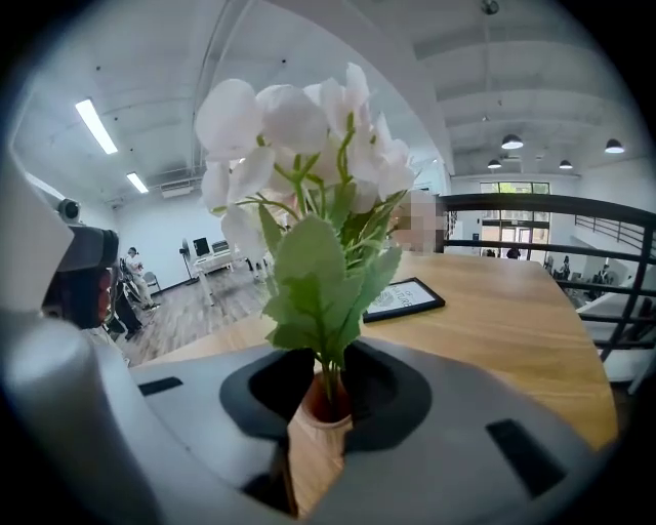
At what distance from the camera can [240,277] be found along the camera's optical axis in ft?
11.964

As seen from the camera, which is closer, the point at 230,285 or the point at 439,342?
the point at 439,342

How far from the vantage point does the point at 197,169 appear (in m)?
3.348

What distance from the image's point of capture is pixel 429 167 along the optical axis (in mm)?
3977

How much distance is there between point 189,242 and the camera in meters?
3.920

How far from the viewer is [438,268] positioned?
50.4cm

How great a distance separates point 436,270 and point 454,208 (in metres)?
0.389

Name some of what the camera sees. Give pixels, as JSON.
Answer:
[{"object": "vase", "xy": [327, 406]}]

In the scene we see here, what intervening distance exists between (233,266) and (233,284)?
1631 mm

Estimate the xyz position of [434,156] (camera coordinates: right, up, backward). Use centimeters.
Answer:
(323.0, 320.0, -366.2)

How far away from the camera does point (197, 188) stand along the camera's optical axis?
3646 mm

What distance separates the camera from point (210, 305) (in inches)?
90.69

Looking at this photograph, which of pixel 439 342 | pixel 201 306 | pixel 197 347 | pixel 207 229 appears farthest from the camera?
pixel 207 229

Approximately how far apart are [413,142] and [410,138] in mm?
132

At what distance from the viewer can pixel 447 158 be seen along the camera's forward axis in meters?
3.402

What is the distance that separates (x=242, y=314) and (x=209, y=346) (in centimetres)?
197.7

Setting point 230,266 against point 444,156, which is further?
point 230,266

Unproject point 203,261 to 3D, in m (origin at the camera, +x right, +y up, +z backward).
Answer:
(-2.070, -0.021, -2.154)
